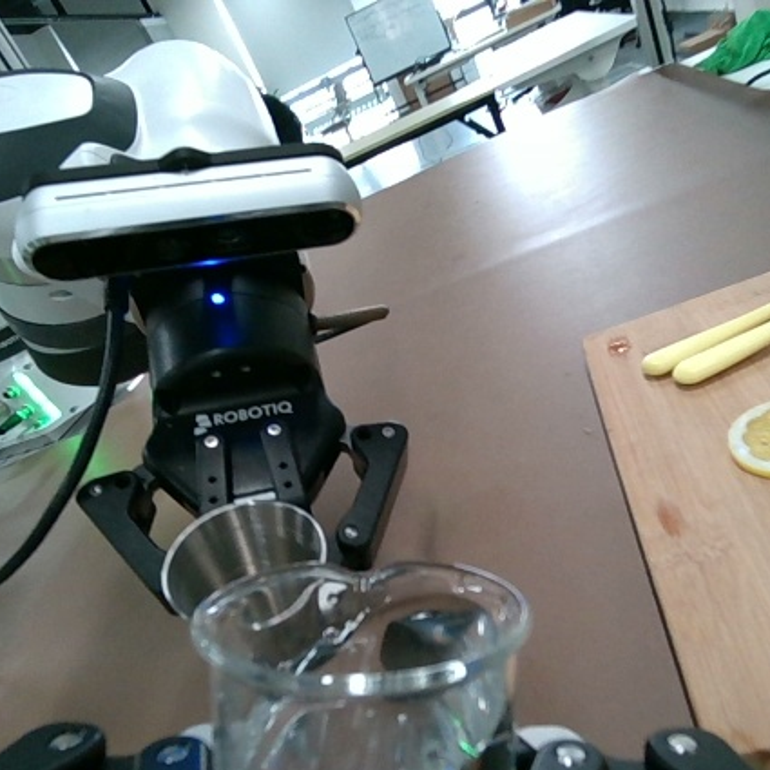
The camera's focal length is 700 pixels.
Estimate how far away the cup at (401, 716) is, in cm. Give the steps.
Physical size ≈ 5.1 cm
Edge pixels: (214, 716), (510, 716)
Apparent size = 510 − 214 = 296 px
Depth = focal length × physical size ÷ apparent size = 700 × 5.1 ÷ 296 = 12.1 cm
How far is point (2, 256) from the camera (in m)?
0.35
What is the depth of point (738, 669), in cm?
24.3
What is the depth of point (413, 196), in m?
1.29
